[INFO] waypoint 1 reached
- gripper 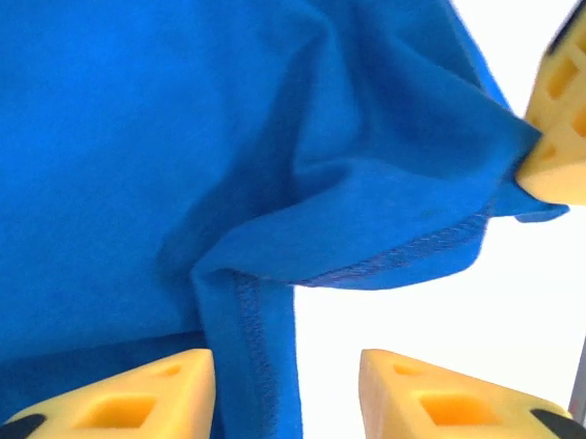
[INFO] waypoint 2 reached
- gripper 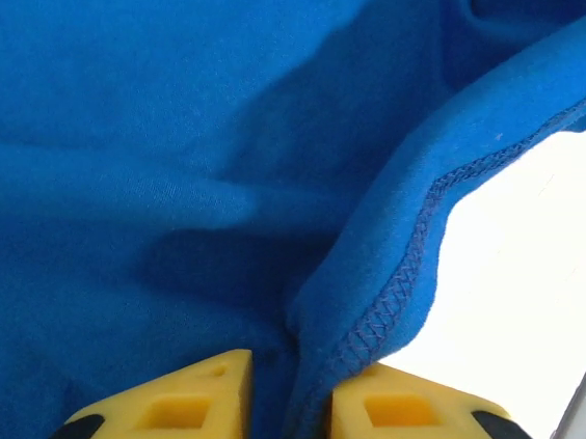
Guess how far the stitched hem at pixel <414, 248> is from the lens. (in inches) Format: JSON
{"result_in": 3.0}
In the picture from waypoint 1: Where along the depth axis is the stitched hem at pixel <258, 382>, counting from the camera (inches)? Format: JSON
{"result_in": 4.8}
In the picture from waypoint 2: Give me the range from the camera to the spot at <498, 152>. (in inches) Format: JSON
{"result_in": 3.4}
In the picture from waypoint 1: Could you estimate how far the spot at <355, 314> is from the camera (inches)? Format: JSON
{"result_in": 6.1}
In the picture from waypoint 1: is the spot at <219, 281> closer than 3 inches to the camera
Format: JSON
{"result": false}
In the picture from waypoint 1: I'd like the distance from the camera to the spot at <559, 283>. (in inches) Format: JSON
{"result_in": 8.1}
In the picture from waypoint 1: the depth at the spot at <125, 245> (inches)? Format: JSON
{"result_in": 4.9}
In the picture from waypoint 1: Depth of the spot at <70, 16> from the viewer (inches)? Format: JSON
{"result_in": 5.1}
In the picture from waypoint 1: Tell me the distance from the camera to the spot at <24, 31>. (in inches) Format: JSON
{"result_in": 4.8}
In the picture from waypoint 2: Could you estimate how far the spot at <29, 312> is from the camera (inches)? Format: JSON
{"result_in": 3.2}
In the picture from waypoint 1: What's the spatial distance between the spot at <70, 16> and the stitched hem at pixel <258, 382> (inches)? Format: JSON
{"result_in": 5.2}
